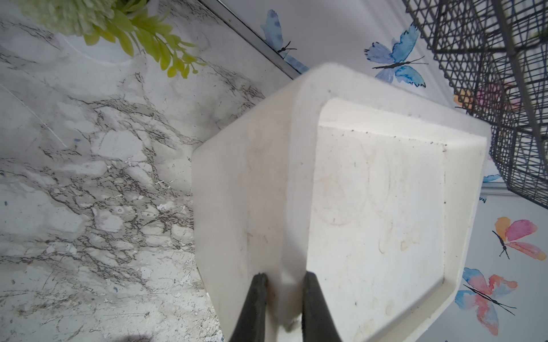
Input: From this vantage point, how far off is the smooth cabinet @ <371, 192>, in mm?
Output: 160 mm
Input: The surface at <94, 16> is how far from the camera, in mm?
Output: 137 mm
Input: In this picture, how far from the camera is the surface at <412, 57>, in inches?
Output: 13.2 in
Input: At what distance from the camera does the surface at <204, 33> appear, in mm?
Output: 316 mm
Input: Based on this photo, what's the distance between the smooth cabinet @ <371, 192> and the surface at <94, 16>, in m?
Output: 0.242 m
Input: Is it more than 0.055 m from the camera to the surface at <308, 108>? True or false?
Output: True
